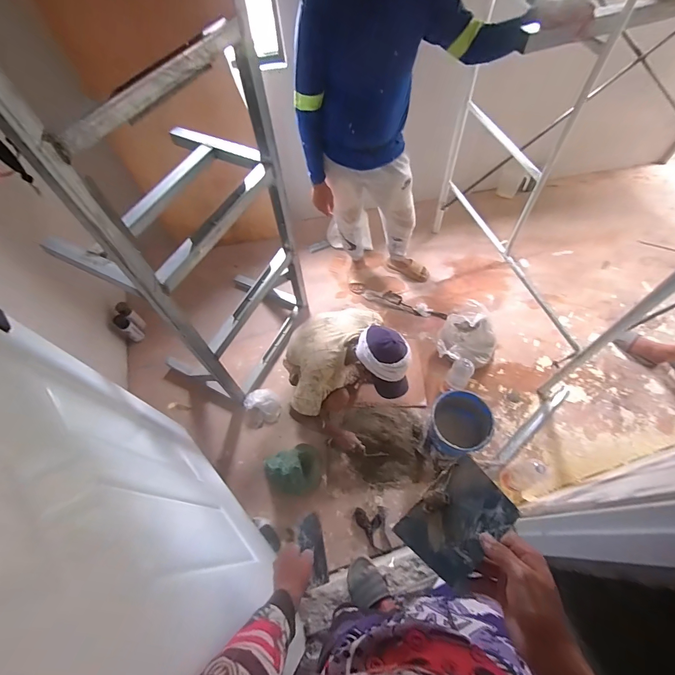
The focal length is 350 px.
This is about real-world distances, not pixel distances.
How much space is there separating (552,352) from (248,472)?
163.8 centimetres

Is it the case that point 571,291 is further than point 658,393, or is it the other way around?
point 571,291

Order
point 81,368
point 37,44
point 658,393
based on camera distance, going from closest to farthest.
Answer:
point 37,44 < point 81,368 < point 658,393

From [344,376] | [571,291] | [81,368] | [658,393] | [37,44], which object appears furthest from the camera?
[571,291]

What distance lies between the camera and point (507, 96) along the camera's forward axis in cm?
194.0

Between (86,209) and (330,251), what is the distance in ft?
5.060

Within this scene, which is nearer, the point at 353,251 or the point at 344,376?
the point at 344,376

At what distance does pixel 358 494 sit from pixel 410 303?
1074 millimetres

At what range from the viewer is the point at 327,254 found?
2228 millimetres

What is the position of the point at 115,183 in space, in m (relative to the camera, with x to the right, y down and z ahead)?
(-1.080, -0.749, 1.715)

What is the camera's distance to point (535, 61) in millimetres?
1797

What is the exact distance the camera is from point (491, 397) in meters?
1.777

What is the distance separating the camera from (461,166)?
7.023ft

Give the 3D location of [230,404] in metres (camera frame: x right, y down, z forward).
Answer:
(-0.560, 0.351, 1.840)

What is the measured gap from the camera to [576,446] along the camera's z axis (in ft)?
5.406

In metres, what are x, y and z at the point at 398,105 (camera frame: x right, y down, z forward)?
(0.222, -0.848, 1.286)

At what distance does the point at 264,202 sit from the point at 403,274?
977mm

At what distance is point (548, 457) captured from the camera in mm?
1628

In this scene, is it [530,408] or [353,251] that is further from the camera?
[353,251]

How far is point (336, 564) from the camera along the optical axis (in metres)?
1.489

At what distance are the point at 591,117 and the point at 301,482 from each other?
8.077ft

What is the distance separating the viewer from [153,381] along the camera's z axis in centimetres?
193.9

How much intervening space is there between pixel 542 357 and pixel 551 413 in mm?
288
